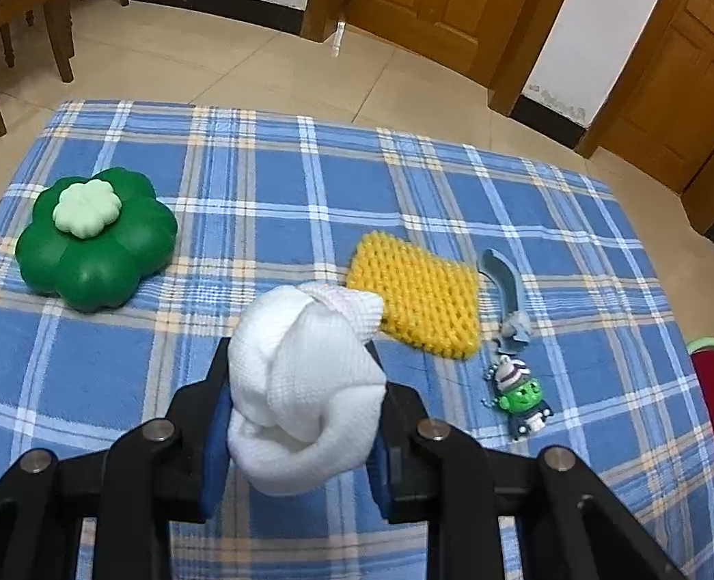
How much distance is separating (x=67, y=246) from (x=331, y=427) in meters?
0.177

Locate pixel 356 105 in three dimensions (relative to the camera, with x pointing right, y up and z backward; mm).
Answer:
(9, 647, -1385)

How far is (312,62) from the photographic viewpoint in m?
1.494

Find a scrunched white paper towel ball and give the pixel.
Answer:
(307, 393)

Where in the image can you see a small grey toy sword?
[505,291]

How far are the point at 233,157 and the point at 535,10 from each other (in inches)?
63.00

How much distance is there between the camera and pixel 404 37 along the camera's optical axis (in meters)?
1.748

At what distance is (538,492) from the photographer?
69mm

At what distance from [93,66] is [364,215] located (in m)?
1.548

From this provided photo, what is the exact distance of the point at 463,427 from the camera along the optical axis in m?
0.216

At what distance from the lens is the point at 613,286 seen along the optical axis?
0.316 meters

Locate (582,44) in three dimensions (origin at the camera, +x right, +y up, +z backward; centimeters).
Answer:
(94.5, 92.9, -129.6)

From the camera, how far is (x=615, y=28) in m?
1.187

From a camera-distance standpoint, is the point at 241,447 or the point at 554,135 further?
the point at 554,135

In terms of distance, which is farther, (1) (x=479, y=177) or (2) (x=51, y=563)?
(1) (x=479, y=177)

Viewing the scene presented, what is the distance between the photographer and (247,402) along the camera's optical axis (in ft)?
0.310

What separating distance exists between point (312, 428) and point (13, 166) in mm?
1294

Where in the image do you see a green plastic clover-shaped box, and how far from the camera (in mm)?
(95, 243), 185 mm

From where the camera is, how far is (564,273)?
30.8 centimetres

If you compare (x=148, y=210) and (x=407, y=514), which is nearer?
(x=407, y=514)
